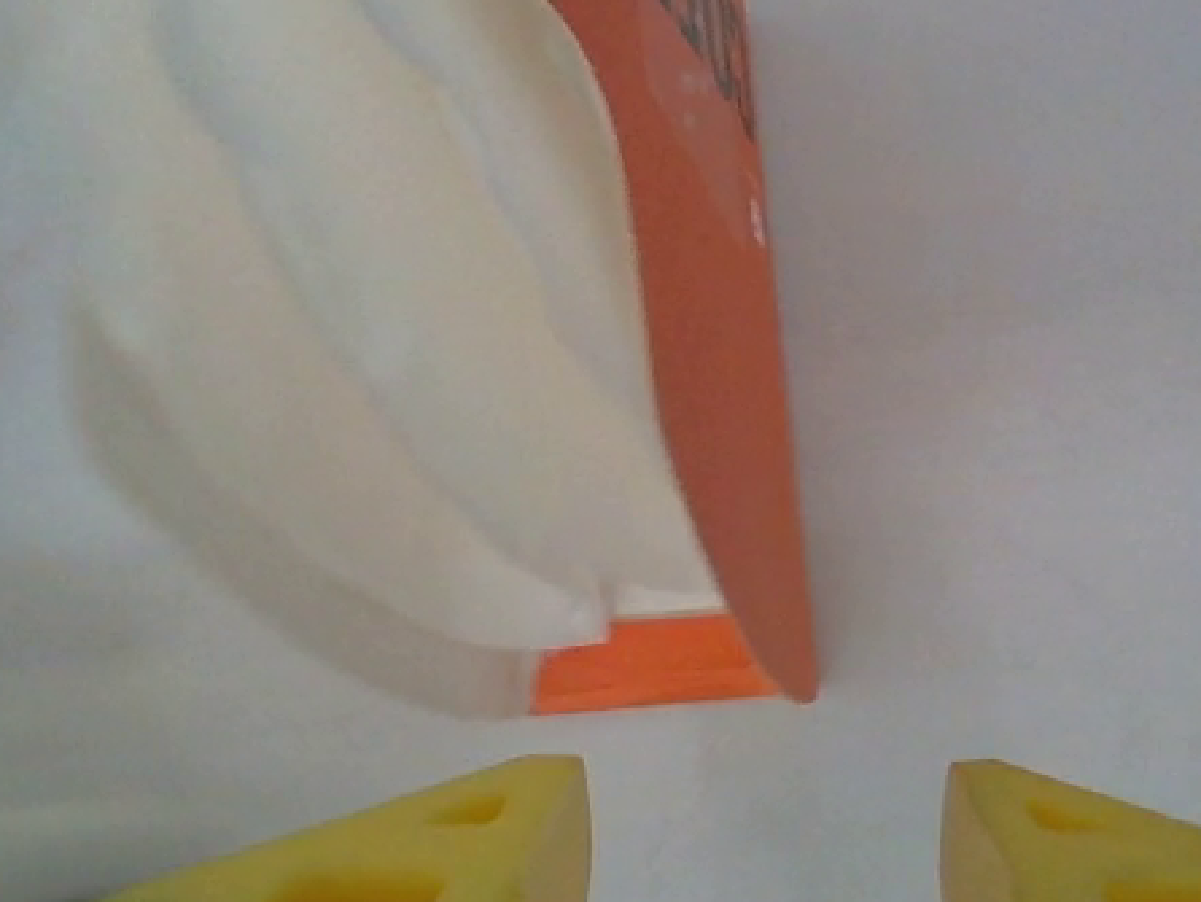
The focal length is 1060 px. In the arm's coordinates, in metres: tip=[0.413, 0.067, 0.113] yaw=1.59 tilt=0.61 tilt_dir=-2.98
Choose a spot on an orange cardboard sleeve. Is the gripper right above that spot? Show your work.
Orange cardboard sleeve: at (690, 240)
Where the gripper would land: (815, 697)
Offset right in the image ≈ -0.013 m
Offset up in the image ≈ 0.062 m
Image right, in the arm's axes = (cos(yaw), sin(yaw)) = (cos(1.59), sin(1.59)) = (-0.019, 1.000)
Image up, in the arm's axes = (-sin(yaw), cos(yaw)) = (-1.000, -0.019)
Move = offset right * image right + offset up * image up = -0.013 * (-0.019, 1.000) + 0.062 * (-1.000, -0.019) = (-0.062, -0.014) m
Target = tip + move = (0.413, 0.067) + (-0.062, -0.014) = (0.351, 0.053) m
Distance to move = sqrt((-0.062)^2 + (-0.014)^2) = 0.064 m
Lined up (within 0.02 m)? 0.064 >= 0.02, so no
